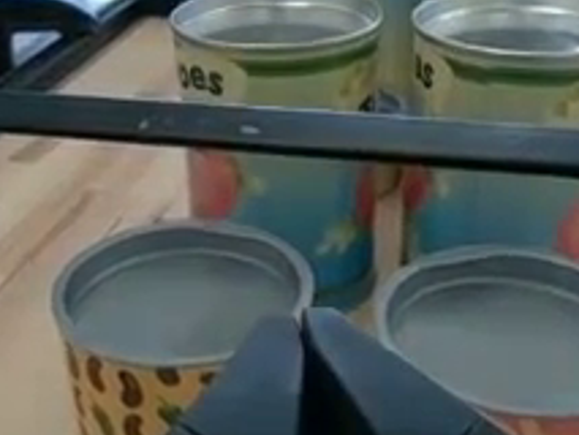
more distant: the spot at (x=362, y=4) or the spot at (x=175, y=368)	the spot at (x=362, y=4)
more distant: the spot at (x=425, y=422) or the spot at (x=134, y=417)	the spot at (x=134, y=417)
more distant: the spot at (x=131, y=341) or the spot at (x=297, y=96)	the spot at (x=297, y=96)
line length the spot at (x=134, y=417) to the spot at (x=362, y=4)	0.160 metres
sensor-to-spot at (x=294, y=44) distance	0.258 metres
